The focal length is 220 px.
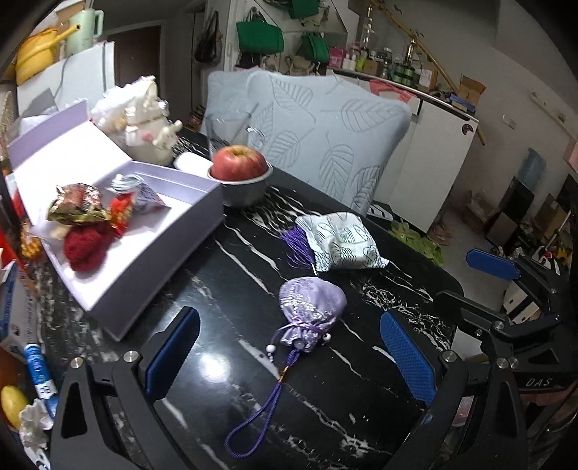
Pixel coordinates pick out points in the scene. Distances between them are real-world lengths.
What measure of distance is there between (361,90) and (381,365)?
560mm

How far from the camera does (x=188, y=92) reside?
235.5 centimetres

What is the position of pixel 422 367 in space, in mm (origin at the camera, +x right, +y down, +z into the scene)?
(51, 46, 63)

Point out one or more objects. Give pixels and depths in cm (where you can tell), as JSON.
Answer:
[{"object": "purple drawstring pouch", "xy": [311, 311], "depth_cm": 18.6}, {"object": "apple", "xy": [238, 167], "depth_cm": 27.3}, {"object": "black marble-look desk", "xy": [217, 275], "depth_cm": 24.0}, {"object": "pale leaf-print pouch", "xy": [343, 240], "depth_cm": 24.3}, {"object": "open lavender box", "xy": [152, 231]}]

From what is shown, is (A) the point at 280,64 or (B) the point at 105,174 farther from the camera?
(A) the point at 280,64

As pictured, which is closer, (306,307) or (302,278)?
(306,307)

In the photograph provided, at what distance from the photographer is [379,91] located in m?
1.089

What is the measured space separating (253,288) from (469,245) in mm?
2160

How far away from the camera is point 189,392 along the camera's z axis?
146 millimetres

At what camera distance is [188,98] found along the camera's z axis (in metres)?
2.415

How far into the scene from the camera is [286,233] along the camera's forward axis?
0.982ft

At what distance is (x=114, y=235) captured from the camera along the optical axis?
0.813 ft

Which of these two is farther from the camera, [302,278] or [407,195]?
[407,195]

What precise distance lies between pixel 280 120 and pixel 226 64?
62.84 inches

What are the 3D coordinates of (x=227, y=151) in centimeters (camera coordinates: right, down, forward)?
(-8.5, -13.1, 28.4)

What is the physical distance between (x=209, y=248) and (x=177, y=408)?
0.624ft

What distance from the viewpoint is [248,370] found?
0.171 metres

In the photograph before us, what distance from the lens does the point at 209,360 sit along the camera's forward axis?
171 millimetres
